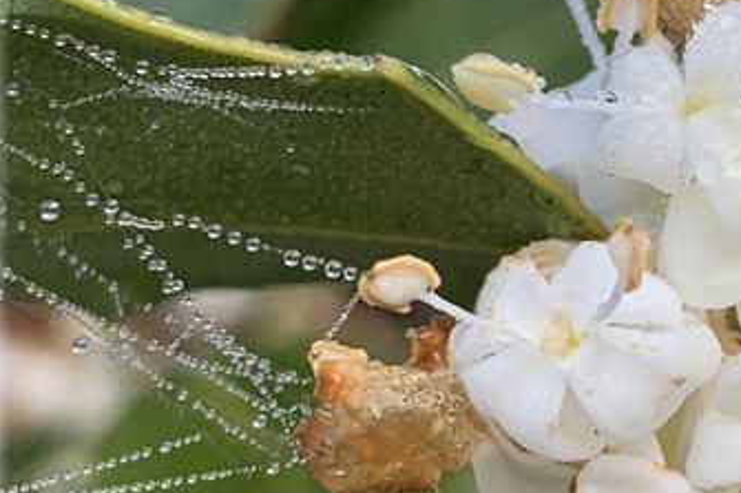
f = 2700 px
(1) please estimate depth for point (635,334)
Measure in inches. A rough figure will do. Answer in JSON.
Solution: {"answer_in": 2}
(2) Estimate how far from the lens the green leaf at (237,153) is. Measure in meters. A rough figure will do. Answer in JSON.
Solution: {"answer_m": 0.06}
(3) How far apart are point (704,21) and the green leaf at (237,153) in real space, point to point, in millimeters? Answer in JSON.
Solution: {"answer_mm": 12}
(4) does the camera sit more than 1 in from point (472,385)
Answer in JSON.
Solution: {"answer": true}
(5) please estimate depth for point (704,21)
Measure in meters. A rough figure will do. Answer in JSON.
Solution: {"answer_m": 0.06}
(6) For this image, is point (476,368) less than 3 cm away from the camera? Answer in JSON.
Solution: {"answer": false}
